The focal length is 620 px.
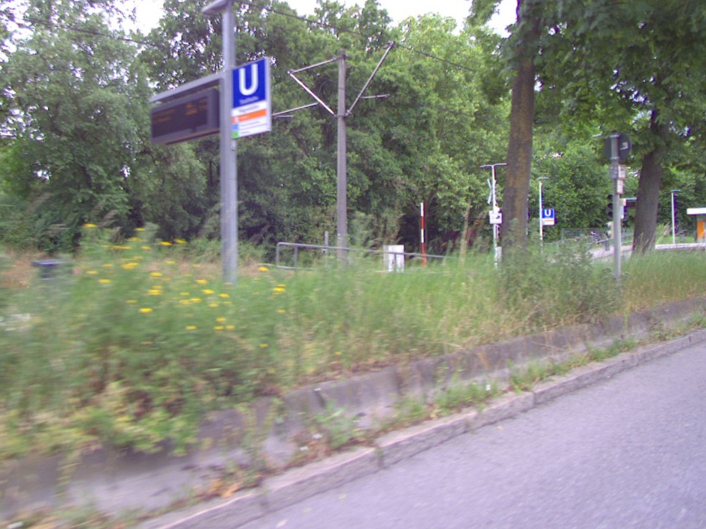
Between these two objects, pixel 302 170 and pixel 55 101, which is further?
pixel 302 170

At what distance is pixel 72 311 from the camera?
51.0ft

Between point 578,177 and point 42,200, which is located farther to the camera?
point 578,177

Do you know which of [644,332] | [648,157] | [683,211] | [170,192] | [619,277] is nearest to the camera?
[644,332]

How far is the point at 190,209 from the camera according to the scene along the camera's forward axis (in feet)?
92.0

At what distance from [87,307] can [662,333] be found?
43.9 ft

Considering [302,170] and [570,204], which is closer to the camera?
[302,170]

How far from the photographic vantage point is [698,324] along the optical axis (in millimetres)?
9484

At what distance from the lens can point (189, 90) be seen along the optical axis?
865 cm

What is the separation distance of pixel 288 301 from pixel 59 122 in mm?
15720

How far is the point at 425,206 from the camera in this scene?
5385 cm

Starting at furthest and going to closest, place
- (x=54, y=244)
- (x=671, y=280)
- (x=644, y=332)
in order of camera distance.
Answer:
(x=54, y=244)
(x=671, y=280)
(x=644, y=332)

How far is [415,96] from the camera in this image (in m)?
35.3

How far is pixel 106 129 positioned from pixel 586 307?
52.1ft

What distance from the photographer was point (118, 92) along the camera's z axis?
18.9m

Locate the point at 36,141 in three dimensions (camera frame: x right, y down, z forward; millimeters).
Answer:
(-10243, -3835, 18533)

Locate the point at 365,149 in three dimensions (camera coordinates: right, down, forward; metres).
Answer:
(0.57, -5.64, 31.63)

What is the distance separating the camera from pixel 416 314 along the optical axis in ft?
22.3

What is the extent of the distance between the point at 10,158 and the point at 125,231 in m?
5.92

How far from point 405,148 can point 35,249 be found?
2380 cm

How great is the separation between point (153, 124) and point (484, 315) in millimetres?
5524

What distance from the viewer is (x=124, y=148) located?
22595 millimetres

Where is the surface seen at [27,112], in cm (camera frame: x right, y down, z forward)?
(-1125, -504, 1960)
